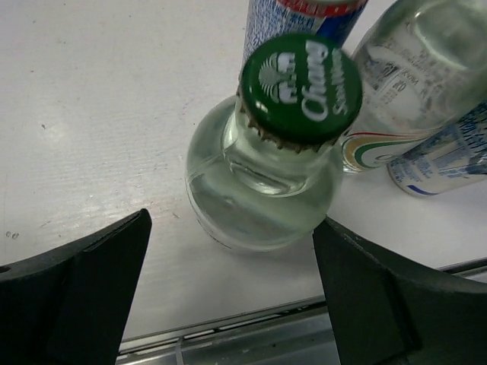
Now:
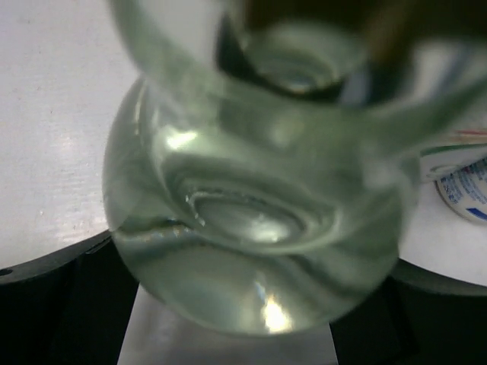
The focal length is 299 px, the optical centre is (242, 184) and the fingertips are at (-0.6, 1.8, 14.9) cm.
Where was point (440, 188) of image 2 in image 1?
[391, 172]
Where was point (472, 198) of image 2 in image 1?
[409, 177]
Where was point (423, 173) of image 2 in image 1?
[369, 161]
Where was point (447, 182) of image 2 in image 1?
[394, 167]
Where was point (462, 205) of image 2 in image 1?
[404, 183]
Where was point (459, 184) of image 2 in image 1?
[401, 168]
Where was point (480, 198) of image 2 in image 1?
[414, 178]
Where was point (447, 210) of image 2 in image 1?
[395, 187]
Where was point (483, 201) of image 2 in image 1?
[417, 180]
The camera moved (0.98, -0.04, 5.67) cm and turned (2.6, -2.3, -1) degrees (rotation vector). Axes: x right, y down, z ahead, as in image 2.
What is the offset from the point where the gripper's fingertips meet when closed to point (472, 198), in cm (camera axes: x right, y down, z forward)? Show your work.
In image 1: (409, 177)
Lens distortion: small
With the camera's turn undone = (409, 177) rotated by (-2.6, 2.3, 1) degrees = (425, 194)
Parallax in x = 425 - 472 = -47 px
Pixels from centre = 425 - 242 = 183 px
Depth = (focal length * move right - pixels from centre * move ahead) / parallax = (299 * 0.98 - 183 * 5.67) / (-47) = (293.02 - 1037.61) / (-47) = -744.59 / (-47) = 15.8 cm
Right of the camera ~ 12.3 cm
Down from the camera ~ 0.7 cm
Offset = (right, down, depth) - fingertips = (12.3, 0.7, 15.8) - (-0.6, 1.8, 14.9) = (12.9, -1.1, 0.9) cm
Would closing now pinch that exact spot? no
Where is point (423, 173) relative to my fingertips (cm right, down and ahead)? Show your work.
In image 1: (369, 161)
Lens distortion: small
With the camera's turn undone = (369, 161) rotated by (-2.6, 2.3, 1) degrees = (383, 177)
Parallax in x = 383 - 423 = -40 px
Pixels from centre = 383 - 242 = 141 px
Depth = (focal length * move right - pixels from centre * move ahead) / parallax = (299 * 0.98 - 141 * 5.67) / (-40) = (293.02 - 799.47) / (-40) = -506.45 / (-40) = 12.7 cm
Right of the camera = (x - centre x) * depth / focal length = (423 - 242) * 12.7 / 299 = 7.7 cm
Down from the camera = (y - centre y) * depth / focal length = (173 - 184) * 12.7 / 299 = -0.5 cm
Offset = (right, down, depth) - fingertips = (7.7, -0.5, 12.7) - (-0.6, 1.8, 14.9) = (8.3, -2.3, -2.2) cm
Would closing now pinch that exact spot? no
